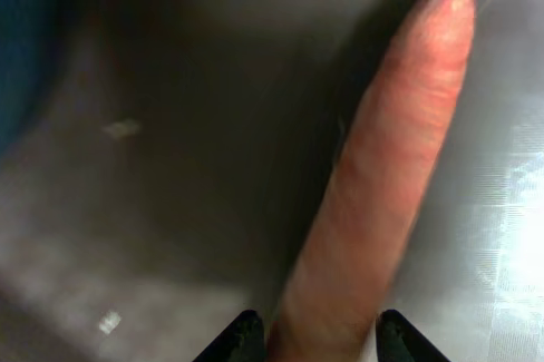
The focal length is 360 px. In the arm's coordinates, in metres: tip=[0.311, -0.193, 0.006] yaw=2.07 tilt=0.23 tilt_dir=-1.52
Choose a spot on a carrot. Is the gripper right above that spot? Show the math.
Carrot: pixel (353, 246)
Going straight down, the gripper lands at: (312, 329)
Gap right in the picture ≈ 0.009 m
Gap up in the picture ≈ 0.025 m
Picture right, in the arm's axes = (cos(yaw), sin(yaw)) = (cos(2.07), sin(2.07)) = (-0.479, 0.878)
Picture up, in the arm's axes = (-sin(yaw), cos(yaw)) = (-0.878, -0.479)
Move = gap right × picture right + gap up × picture up = 0.009 × (-0.479, 0.878) + 0.025 × (-0.878, -0.479) = (-0.026, -0.004) m
Target = tip + move = (0.311, -0.193) + (-0.026, -0.004) = (0.285, -0.197) m
Length of the move = √((-0.026)² + (-0.004)²) = 0.026 m
Lined up (within 0.02 m)? 0.026 ≥ 0.02, so no
